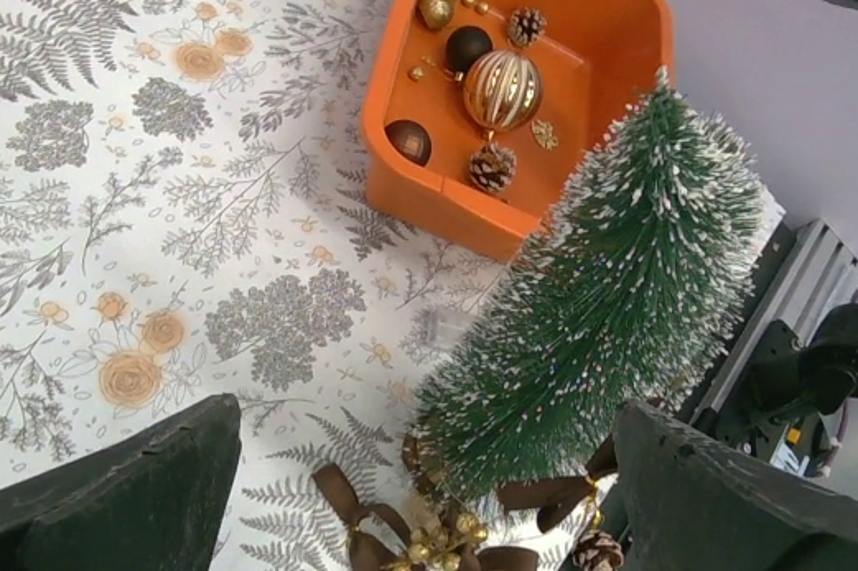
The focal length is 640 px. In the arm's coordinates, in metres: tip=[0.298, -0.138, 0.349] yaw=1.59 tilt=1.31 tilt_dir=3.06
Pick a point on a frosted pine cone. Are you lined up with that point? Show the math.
Frosted pine cone: at (598, 558)
Where the gripper would land if lowered straight down: (235, 545)
Gap right in the image ≈ 0.288 m
Gap up in the image ≈ 0.003 m
Image right, in the arm's axes = (cos(yaw), sin(yaw)) = (cos(1.59), sin(1.59)) = (-0.019, 1.000)
Image up, in the arm's axes = (-sin(yaw), cos(yaw)) = (-1.000, -0.019)
Move = gap right × image right + gap up × image up = 0.288 × (-0.019, 1.000) + 0.003 × (-1.000, -0.019) = (-0.008, 0.288) m
Target = tip + move = (0.298, -0.138) + (-0.008, 0.288) = (0.290, 0.150) m
Distance to move = √((-0.008)² + 0.288²) = 0.288 m
Lined up (within 0.02 m)? 0.288 ≥ 0.02, so no
